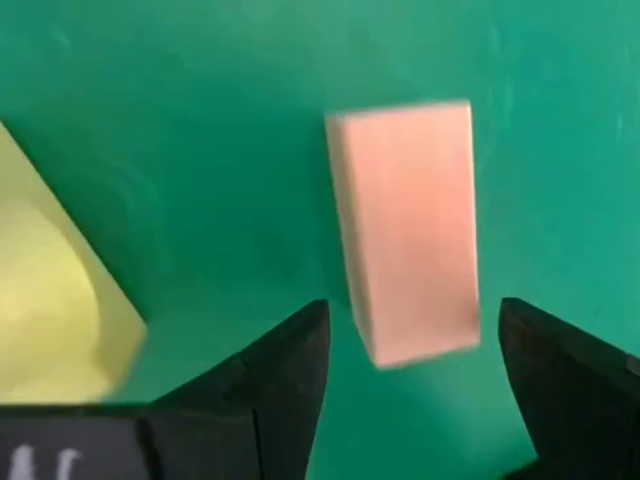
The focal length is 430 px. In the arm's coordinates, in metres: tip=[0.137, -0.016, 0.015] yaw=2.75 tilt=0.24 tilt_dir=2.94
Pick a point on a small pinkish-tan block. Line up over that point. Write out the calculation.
Small pinkish-tan block: pixel (407, 228)
Going straight down, the gripper lands at: (414, 316)
Error right in the picture ≈ -0.007 m
Error up in the picture ≈ 0.027 m
Picture right, in the arm's axes = (cos(yaw), sin(yaw)) = (cos(2.75), sin(2.75)) = (-0.924, 0.382)
Picture up, in the arm's axes = (-sin(yaw), cos(yaw)) = (-0.382, -0.924)
Move = error right · picture right + error up · picture up = -0.007 · (-0.924, 0.382) + 0.027 · (-0.382, -0.924) = (-0.004, -0.028) m
Target = tip + move = (0.137, -0.016) + (-0.004, -0.028) = (0.133, -0.044) m
Length of the move = √((-0.004)² + (-0.028)²) = 0.028 m
Lined up to begin with (within 0.02 m)? 0.028 ≥ 0.02, so no
